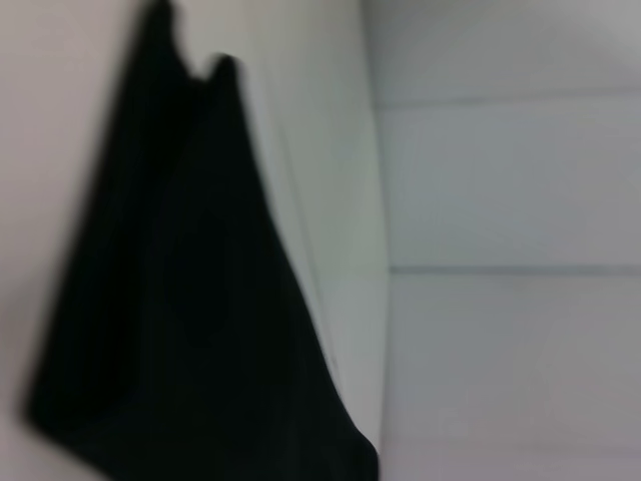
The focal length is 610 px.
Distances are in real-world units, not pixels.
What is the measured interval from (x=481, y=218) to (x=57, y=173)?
1.131 meters

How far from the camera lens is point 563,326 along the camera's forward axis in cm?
118.6

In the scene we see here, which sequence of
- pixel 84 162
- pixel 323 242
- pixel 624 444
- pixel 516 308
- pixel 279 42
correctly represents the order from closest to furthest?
1. pixel 84 162
2. pixel 279 42
3. pixel 323 242
4. pixel 624 444
5. pixel 516 308

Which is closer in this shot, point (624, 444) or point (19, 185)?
point (19, 185)

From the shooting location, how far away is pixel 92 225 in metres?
0.203

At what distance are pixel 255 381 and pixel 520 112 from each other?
883 millimetres

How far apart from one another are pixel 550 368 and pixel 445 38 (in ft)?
2.034

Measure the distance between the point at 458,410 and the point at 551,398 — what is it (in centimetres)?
16.4

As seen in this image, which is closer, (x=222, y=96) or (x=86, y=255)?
(x=86, y=255)

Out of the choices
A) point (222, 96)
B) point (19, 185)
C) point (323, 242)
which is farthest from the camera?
point (323, 242)

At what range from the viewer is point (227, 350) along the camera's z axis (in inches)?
12.68

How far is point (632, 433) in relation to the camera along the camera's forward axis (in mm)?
1030

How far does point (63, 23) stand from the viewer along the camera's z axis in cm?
19.3

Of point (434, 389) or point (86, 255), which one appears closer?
point (86, 255)

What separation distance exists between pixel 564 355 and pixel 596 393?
87 mm

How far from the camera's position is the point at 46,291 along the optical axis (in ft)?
0.586

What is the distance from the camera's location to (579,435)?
104.3 cm

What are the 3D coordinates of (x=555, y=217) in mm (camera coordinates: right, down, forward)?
(478, -53, 1215)

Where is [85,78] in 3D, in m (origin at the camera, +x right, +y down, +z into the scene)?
(-0.076, -0.055, 0.204)

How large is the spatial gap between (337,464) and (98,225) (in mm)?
472

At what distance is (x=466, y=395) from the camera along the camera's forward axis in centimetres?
112.7

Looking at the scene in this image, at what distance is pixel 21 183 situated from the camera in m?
0.170

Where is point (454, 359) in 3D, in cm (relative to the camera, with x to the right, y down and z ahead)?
(27.1, 22.1, 118.0)
